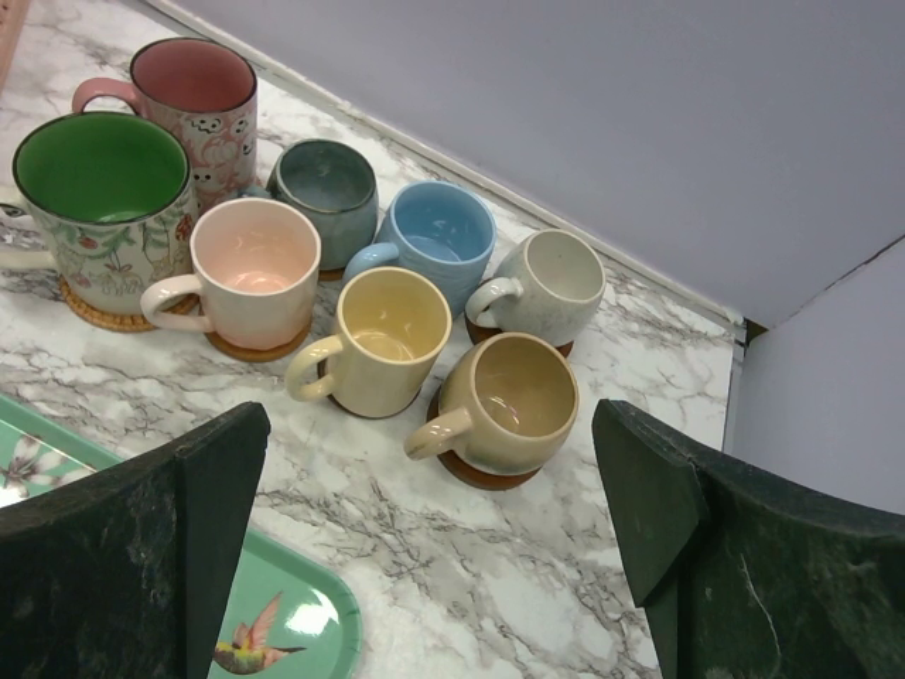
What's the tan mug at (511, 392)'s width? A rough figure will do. 0.09 m.
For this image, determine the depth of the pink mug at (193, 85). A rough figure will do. 0.44 m.
